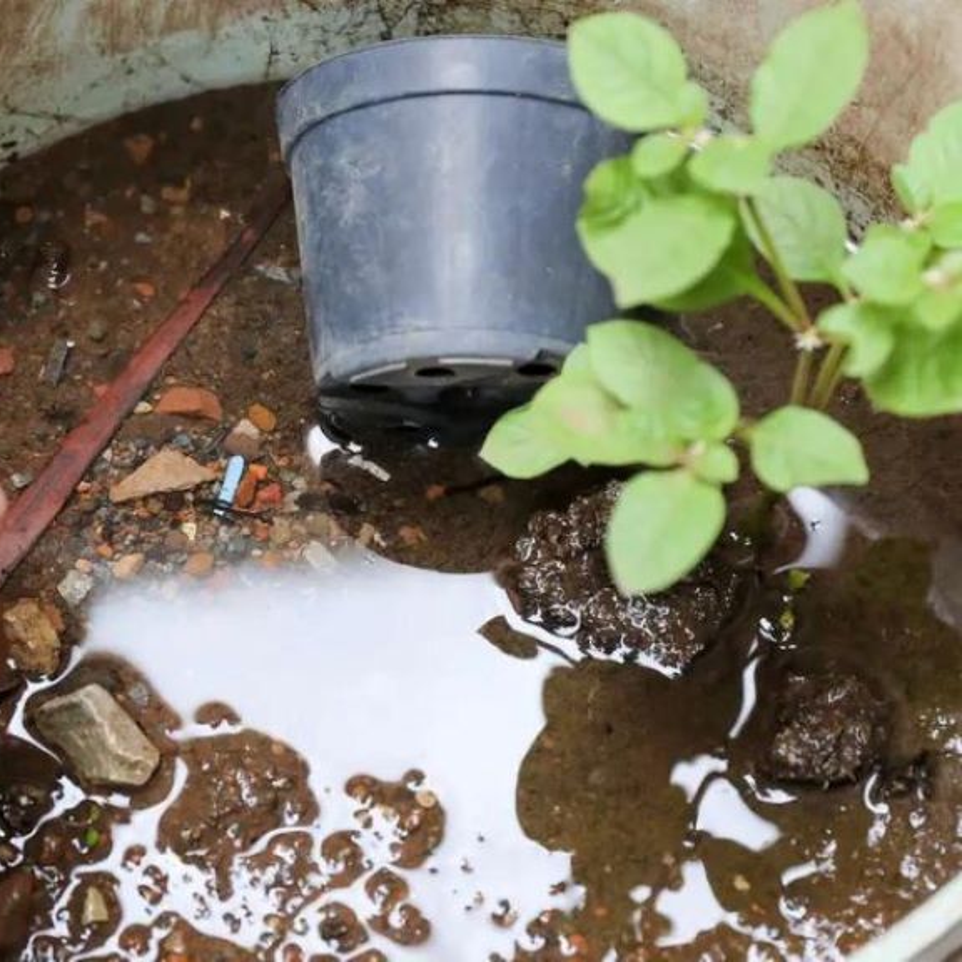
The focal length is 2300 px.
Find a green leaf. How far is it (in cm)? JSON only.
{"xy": [660, 248], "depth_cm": 49.1}
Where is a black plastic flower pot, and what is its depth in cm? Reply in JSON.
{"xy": [443, 227], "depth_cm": 58.3}
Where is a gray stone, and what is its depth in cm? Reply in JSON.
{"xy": [97, 739], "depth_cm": 58.2}
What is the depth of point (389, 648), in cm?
60.8
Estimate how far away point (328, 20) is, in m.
0.69
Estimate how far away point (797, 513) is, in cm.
62.2
